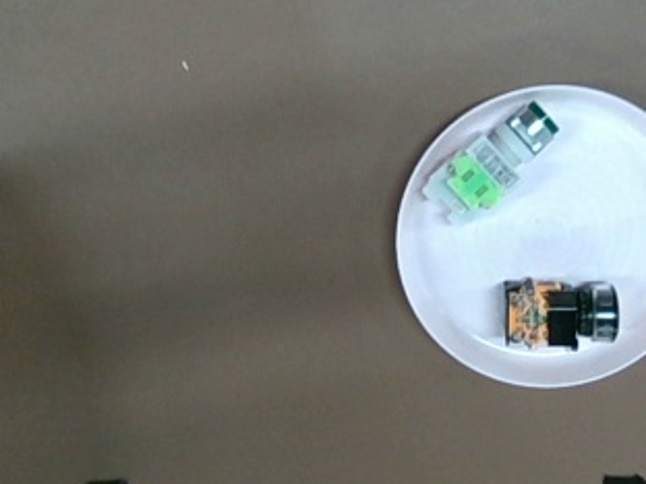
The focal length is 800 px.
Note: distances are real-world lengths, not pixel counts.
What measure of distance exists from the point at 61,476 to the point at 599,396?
1.165ft

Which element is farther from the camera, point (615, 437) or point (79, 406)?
point (79, 406)

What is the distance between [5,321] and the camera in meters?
0.533

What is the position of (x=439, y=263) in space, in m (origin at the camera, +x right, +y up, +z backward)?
(0.072, -0.013, -0.485)

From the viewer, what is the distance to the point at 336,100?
1.553ft

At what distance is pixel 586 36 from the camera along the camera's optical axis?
0.446 m

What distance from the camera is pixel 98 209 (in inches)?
19.98

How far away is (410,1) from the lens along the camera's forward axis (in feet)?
1.490

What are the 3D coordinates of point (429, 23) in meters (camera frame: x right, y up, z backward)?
(0.062, 0.127, -0.456)

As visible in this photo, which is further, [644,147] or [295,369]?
[295,369]

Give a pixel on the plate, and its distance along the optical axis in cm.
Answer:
(642,191), 46.0 cm

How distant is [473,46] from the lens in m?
0.456

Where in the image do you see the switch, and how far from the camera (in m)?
[560,315], 0.462 m

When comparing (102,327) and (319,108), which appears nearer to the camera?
(319,108)

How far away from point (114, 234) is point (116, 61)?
0.106 metres

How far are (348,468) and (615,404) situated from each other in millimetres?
178

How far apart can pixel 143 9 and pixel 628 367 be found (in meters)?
0.367

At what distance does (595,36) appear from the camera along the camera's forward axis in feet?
1.462

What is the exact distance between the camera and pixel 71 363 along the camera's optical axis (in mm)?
535
